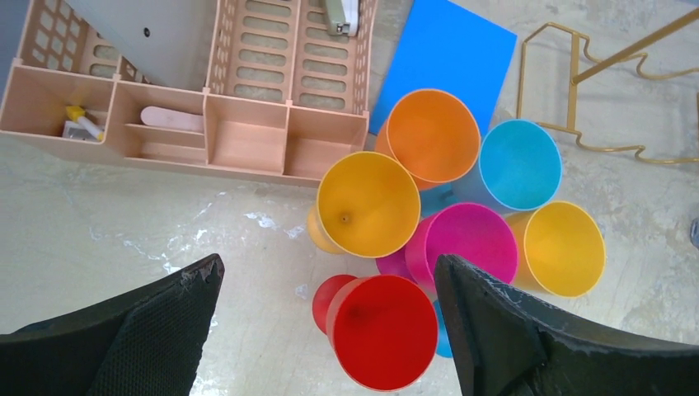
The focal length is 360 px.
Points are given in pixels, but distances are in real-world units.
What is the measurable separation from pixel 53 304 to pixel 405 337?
362 mm

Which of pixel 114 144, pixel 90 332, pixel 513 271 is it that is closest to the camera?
pixel 90 332

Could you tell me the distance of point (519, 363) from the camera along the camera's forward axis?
0.282 feet

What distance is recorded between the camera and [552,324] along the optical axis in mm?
79

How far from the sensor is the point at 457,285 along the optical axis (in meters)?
0.132

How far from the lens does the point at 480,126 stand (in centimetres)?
49.1

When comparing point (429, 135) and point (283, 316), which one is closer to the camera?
point (429, 135)

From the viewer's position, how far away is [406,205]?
0.301 meters

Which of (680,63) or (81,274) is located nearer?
(81,274)

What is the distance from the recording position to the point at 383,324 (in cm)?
32.2

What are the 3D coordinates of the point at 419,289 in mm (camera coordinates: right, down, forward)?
(50, 69, 276)

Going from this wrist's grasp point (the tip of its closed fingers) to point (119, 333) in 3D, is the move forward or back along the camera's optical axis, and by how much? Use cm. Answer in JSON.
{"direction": "back", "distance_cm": 6.6}

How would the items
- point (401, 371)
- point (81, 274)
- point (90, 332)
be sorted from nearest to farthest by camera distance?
point (90, 332) → point (401, 371) → point (81, 274)

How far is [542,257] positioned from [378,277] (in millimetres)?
206

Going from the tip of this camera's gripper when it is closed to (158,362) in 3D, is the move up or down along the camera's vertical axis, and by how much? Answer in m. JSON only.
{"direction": "down", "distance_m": 0.021}

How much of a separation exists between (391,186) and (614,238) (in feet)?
1.336

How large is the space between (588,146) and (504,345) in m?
0.546

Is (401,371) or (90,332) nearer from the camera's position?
(90,332)

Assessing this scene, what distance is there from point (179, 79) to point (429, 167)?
27.5 centimetres

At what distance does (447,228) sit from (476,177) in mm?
58

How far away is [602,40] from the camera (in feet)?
1.874

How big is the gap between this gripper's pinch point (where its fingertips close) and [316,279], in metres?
0.283

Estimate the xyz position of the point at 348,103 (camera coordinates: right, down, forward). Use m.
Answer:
(-0.008, -0.127, 0.459)

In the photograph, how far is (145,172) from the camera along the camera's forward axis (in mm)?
401

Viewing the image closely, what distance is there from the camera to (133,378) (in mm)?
88

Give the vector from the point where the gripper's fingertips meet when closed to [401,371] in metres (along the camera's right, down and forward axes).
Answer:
(0.043, 0.104, 0.120)

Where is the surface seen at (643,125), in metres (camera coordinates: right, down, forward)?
(0.461, -0.121, 0.559)
